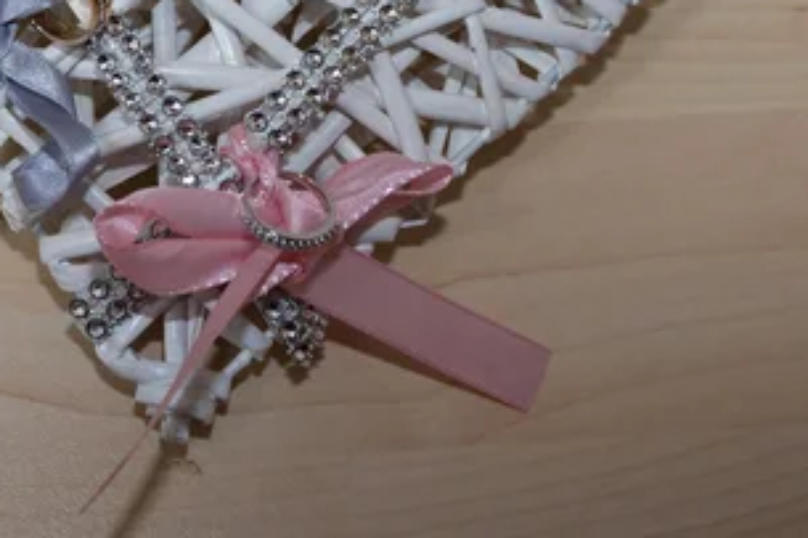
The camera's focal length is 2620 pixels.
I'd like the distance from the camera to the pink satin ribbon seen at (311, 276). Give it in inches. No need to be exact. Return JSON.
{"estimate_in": 21}

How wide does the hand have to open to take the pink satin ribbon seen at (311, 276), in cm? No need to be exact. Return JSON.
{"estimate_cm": 9}

